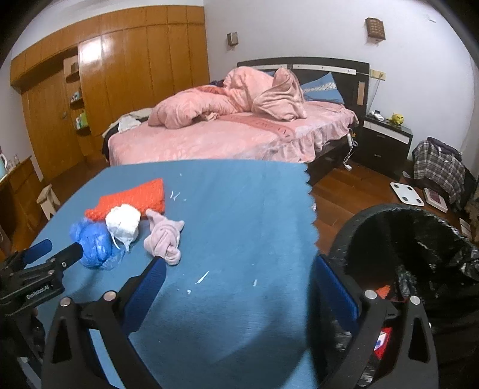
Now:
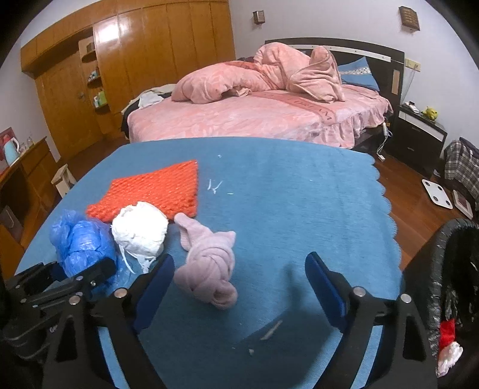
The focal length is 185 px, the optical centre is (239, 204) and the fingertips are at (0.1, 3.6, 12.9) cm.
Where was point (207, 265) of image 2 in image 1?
[162, 234]
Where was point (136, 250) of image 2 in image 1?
[121, 234]
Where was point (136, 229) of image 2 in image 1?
[121, 219]
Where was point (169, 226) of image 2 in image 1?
[143, 220]
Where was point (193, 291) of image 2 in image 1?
[154, 250]
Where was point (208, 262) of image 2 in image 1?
[163, 233]
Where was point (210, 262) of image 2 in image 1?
[163, 233]
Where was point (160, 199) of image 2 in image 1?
[136, 204]
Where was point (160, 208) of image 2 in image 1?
[137, 210]
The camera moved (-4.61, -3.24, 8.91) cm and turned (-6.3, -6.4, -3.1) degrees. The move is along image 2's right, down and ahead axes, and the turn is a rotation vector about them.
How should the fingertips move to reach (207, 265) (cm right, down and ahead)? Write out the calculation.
Same point in image 1: (162, 234)
Lens distortion: small
With the camera's turn undone = (162, 234) rotated by (6.3, 6.4, 3.1) degrees = (185, 209)
Disparity in y = 209 - 265 = -56 px
Pixels from centre = 209 - 204 = 5 px
Depth = (focal length · move down - pixels from centre · move ahead) / disparity = (185 · (-3.24) - 5 · 8.91) / (-56) = (-599.4 - 44.55) / (-56) = -643.95 / (-56) = 11.5 cm
Right of the camera ≈ -2.1 cm
Down from the camera ≈ 4.0 cm
Offset = (right, down, depth) - fingertips = (-2.1, 4.0, 11.5) - (0.1, 3.6, 12.9) = (-2.2, 0.4, -1.4) cm
Is that point where the fingertips would close? maybe
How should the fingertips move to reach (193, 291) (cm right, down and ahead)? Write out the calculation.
Same point in image 1: (154, 250)
Lens distortion: noticeable, but triangulation still works here
With the camera's turn undone = (154, 250) rotated by (6.3, 6.4, 3.1) degrees = (178, 224)
Disparity in y = 224 - 291 = -67 px
Pixels from centre = 224 - 204 = 20 px
Depth = (focal length · move down - pixels from centre · move ahead) / disparity = (185 · (-3.24) - 20 · 8.91) / (-67) = (-599.4 - 178.2) / (-67) = -777.6 / (-67) = 11.6 cm
Right of the camera ≈ -3.2 cm
Down from the camera ≈ 6.0 cm
Offset = (right, down, depth) - fingertips = (-3.2, 6.0, 11.6) - (0.1, 3.6, 12.9) = (-3.3, 2.4, -1.3) cm
Is that point where the fingertips would close? no
